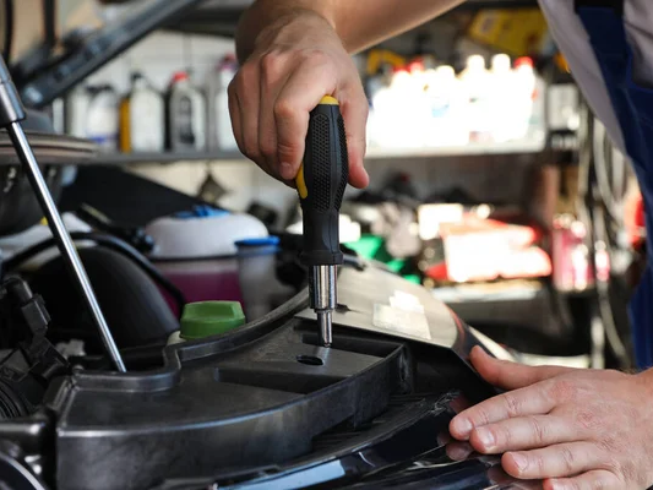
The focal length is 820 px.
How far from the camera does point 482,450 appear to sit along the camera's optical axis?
56cm

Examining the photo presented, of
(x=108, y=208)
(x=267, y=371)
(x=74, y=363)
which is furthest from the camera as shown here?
(x=108, y=208)

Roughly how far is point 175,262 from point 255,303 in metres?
0.14

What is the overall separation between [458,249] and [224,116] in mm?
1015

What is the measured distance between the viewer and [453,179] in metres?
3.66

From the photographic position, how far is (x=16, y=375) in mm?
681

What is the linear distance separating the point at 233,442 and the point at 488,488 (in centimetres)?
17

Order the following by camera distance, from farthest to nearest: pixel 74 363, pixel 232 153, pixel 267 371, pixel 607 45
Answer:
pixel 232 153 > pixel 607 45 > pixel 74 363 > pixel 267 371

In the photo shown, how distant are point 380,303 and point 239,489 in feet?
1.33

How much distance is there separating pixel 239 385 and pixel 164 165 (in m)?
3.04

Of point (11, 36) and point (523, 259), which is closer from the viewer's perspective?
point (11, 36)

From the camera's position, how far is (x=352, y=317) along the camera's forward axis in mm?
745

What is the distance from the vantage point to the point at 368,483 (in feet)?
1.62

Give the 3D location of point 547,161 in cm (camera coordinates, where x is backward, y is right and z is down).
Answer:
(-331, 89, -34)

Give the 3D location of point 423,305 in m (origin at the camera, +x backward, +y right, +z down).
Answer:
(-0.89, 0.10, 0.07)

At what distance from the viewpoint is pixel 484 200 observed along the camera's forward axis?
3646mm

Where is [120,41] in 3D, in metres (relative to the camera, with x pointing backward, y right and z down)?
(-1.53, -0.38, -0.38)

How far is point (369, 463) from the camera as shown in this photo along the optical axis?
52 centimetres

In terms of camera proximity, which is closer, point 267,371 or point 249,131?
point 267,371

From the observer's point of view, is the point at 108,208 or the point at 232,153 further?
the point at 232,153

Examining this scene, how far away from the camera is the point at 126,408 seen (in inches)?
18.9

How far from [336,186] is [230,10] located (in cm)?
271

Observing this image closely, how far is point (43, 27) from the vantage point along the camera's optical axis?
1734mm
